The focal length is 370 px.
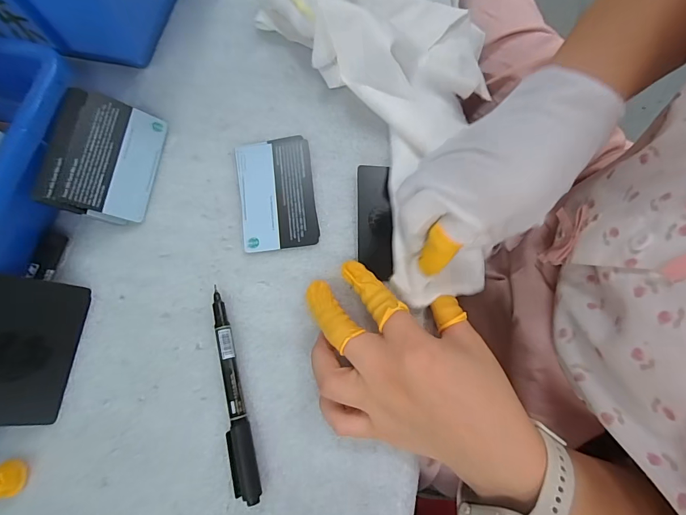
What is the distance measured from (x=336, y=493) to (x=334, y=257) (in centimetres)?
14.9

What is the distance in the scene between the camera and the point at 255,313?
0.848 feet

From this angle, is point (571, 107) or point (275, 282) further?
point (275, 282)

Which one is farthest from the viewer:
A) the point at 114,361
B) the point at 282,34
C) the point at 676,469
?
the point at 282,34

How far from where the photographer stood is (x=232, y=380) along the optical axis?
0.776 feet

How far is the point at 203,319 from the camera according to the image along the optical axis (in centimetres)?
25.8

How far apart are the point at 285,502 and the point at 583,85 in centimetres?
29.8

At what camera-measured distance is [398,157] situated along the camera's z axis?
27.2 centimetres

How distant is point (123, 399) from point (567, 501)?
0.265m

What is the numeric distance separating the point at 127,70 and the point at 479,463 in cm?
38.5

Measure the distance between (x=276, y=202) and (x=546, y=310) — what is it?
0.781 feet

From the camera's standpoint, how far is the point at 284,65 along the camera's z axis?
0.308 metres

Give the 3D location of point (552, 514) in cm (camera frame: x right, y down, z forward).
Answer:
(10.6, 13.0, 18.8)

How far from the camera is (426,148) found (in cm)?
27.3

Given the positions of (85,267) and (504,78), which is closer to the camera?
(85,267)

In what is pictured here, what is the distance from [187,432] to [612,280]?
0.281 metres

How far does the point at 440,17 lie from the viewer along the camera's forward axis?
0.302 meters

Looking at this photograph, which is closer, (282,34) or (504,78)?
(282,34)

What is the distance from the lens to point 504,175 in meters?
0.200

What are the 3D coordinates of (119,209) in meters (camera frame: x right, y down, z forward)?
(-0.160, -0.035, 0.268)

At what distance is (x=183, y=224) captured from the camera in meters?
0.275

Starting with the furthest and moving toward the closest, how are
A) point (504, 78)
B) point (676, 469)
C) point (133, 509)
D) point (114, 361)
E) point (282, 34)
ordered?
1. point (504, 78)
2. point (282, 34)
3. point (114, 361)
4. point (133, 509)
5. point (676, 469)

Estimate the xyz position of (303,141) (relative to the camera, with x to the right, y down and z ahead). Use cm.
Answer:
(-3.1, -9.0, 28.9)
